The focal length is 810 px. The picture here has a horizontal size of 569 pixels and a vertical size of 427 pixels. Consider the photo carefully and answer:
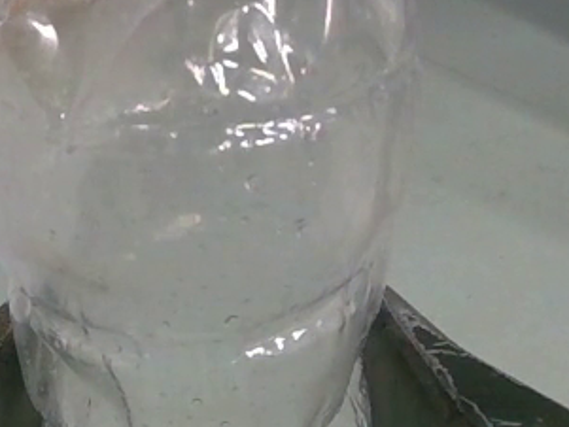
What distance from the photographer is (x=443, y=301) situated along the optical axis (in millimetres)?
377

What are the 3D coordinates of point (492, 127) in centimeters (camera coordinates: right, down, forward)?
(10.4, -4.4, 41.7)

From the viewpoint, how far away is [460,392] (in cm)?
9.5

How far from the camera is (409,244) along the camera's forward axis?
39.3cm

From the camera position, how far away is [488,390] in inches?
3.81

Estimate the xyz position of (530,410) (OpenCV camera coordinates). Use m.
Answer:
(0.026, 0.021, 0.090)

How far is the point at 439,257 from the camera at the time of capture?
38.7cm

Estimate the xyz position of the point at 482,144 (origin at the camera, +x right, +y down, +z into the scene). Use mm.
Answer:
(98, -35, 413)

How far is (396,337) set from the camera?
11.6cm

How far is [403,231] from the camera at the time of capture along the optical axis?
39.6cm

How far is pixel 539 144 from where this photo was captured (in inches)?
16.08

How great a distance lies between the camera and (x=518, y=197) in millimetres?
397
